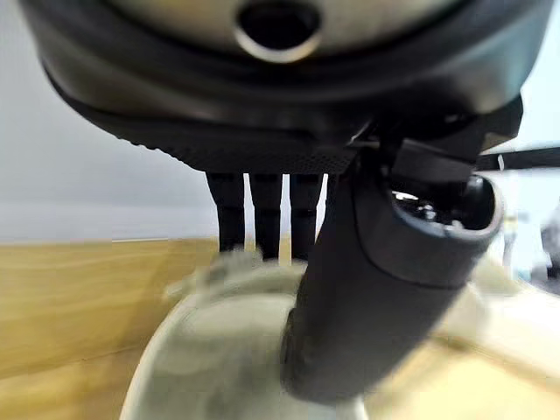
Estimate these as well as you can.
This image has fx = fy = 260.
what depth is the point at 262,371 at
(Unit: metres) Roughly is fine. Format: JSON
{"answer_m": 0.12}
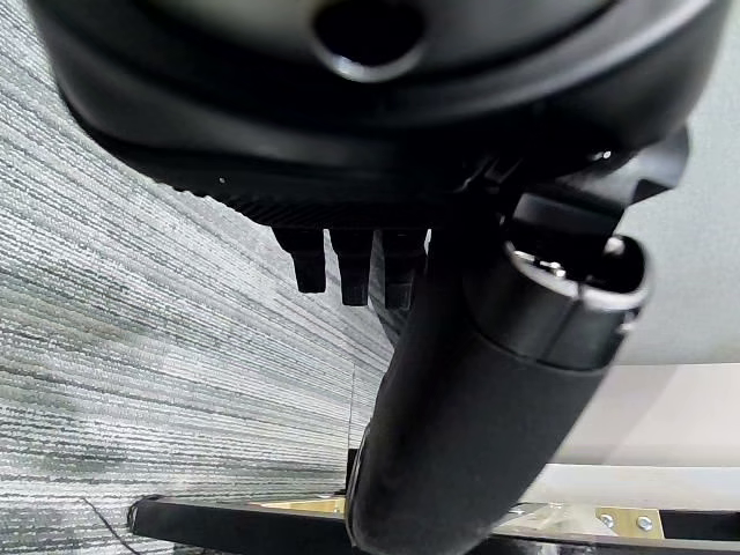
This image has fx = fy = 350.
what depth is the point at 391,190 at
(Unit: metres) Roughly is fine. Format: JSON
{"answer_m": 0.06}
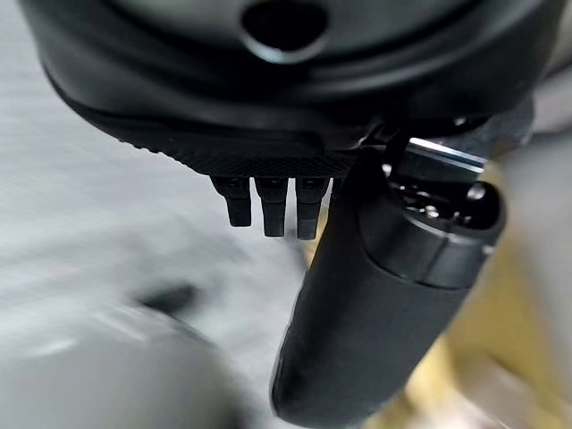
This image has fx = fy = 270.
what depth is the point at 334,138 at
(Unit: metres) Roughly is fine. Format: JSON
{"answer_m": 0.06}
